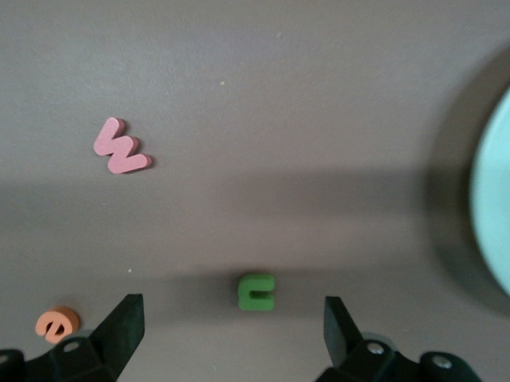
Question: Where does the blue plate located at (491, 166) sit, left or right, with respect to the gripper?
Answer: right

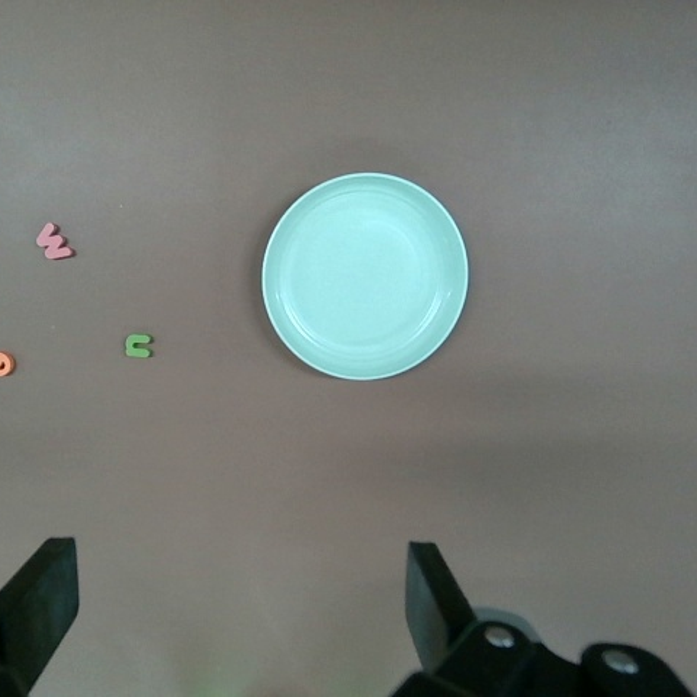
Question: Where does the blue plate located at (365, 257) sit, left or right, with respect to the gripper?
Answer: right

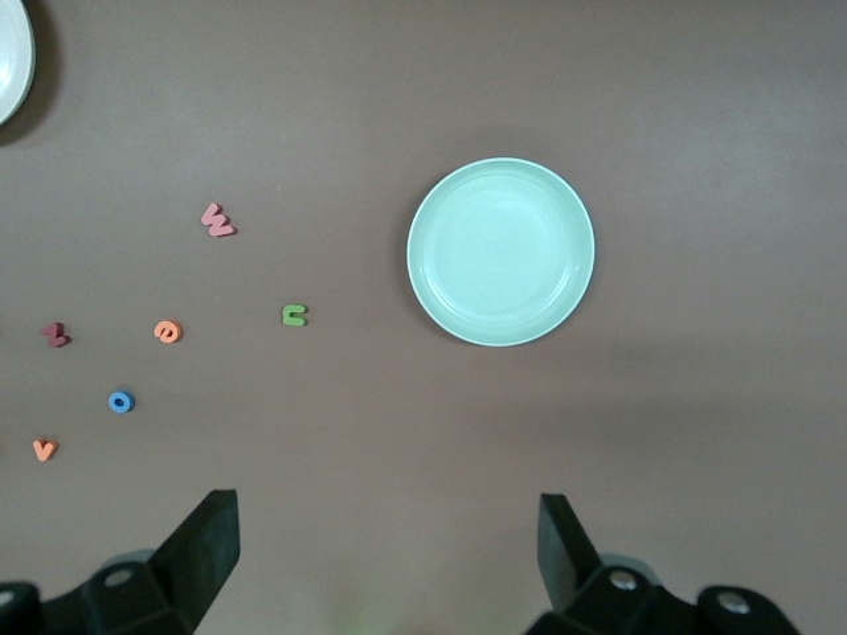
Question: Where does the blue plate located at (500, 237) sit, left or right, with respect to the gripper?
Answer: right

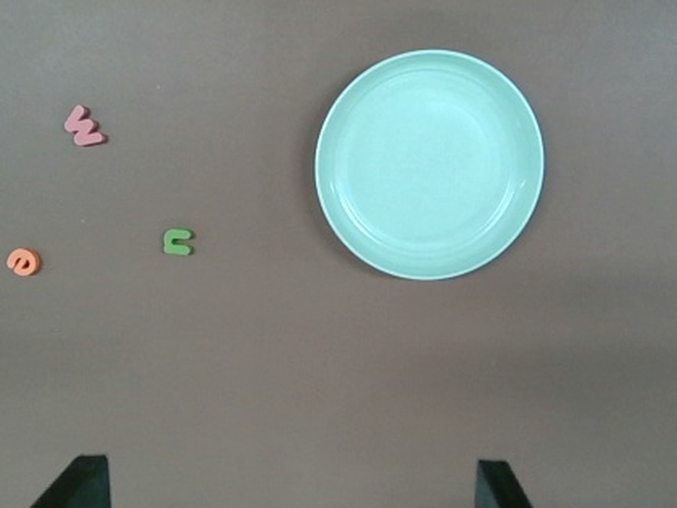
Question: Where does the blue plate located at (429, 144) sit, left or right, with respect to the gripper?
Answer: right

